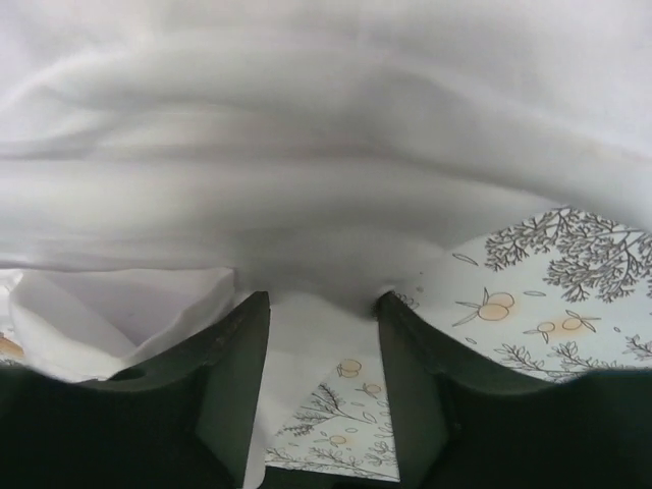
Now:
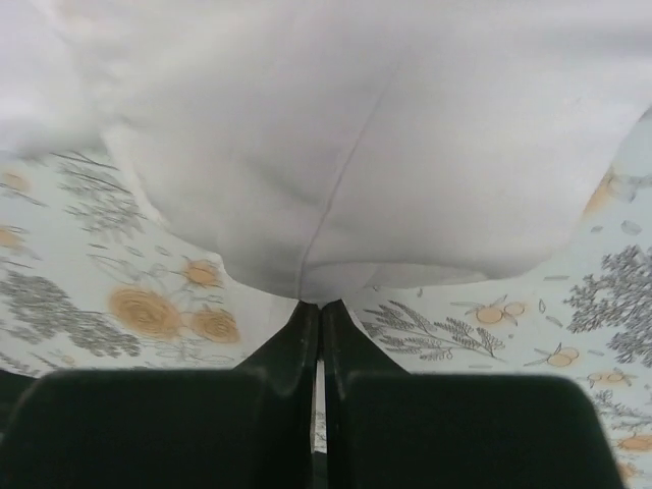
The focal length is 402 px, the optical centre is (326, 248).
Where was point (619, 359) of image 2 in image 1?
[568, 297]
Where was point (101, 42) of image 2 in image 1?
out of view
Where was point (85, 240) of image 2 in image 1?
out of view
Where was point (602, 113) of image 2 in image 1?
out of view
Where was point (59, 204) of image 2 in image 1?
out of view
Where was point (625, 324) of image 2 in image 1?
[556, 246]
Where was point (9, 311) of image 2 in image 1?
out of view
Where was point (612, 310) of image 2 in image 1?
[532, 229]
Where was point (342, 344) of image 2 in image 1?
on the gripper
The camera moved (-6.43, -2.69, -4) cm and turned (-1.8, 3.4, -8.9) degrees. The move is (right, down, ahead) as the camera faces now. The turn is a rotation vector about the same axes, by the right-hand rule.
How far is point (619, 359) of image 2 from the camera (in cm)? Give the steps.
Same point in image 1: (568, 297)
Lens distortion: small
Corrected for the turn = (568, 297) rotated by (1.8, -3.4, 8.9) degrees = (527, 317)
Disparity in x = 527 − 619 = -92 px
Pixels from centre = 527 − 326 = 201 px
Depth = (focal length × move right − pixels from centre × move ahead) ÷ disparity = (402 × (-6.43) − 201 × (-4)) ÷ (-92) = (-2584.86 − (-804)) ÷ (-92) = -1780.86 ÷ (-92) = 19.4 cm
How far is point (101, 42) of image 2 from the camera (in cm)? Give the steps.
Same point in image 1: out of view, so can't triangulate
Depth ≈ 12.7 cm
